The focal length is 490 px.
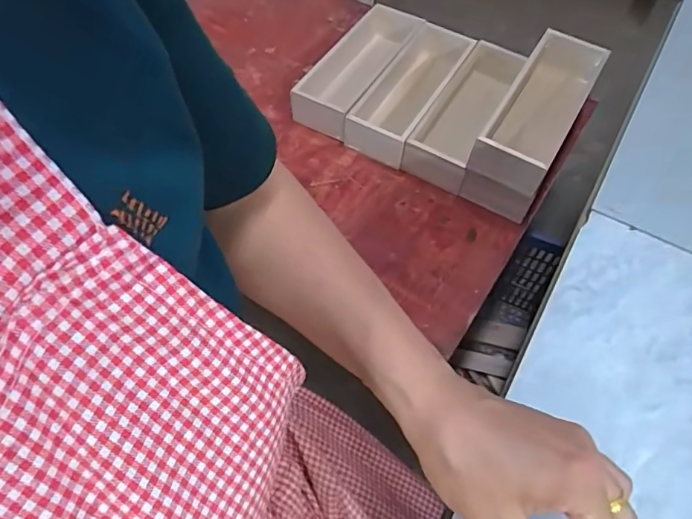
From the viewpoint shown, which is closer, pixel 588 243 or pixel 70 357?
pixel 70 357

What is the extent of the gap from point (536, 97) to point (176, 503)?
0.80 meters

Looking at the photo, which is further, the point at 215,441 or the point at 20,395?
the point at 215,441

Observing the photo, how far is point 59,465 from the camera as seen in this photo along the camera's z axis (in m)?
0.12

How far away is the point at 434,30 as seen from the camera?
86.9cm

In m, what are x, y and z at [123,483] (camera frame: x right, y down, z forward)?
(-0.058, 0.059, 0.129)

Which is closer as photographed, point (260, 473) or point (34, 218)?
point (34, 218)

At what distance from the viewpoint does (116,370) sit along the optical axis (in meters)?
0.13

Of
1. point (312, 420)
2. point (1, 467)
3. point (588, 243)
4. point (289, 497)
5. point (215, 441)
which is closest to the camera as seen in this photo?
point (1, 467)

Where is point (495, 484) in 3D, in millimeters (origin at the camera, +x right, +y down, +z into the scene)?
(72, 109, 238)

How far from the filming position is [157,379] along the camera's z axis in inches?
5.46

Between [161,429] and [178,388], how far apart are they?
0.01 m

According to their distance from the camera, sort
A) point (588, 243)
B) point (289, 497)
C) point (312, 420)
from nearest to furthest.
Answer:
point (289, 497) < point (312, 420) < point (588, 243)

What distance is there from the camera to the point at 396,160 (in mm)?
770

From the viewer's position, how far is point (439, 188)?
0.76m

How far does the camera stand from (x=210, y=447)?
0.15m

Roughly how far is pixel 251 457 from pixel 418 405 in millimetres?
120

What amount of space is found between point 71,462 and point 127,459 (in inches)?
0.52

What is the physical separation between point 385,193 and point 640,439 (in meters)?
0.50

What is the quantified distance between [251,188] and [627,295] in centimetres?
31.9

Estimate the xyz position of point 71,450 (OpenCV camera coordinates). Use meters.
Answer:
(-0.070, 0.049, 0.125)

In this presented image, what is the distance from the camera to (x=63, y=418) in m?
0.12

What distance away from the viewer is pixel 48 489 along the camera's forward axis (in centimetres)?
12.0
